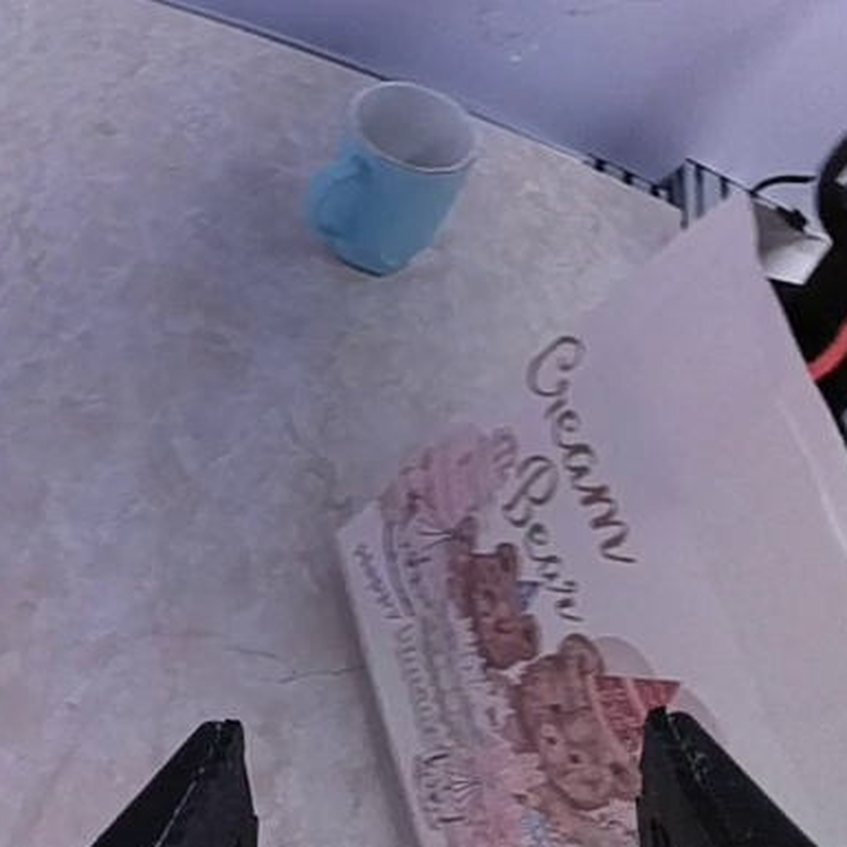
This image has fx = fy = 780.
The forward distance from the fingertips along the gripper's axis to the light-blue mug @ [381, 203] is 39.2 centimetres.
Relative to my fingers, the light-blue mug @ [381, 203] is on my left.
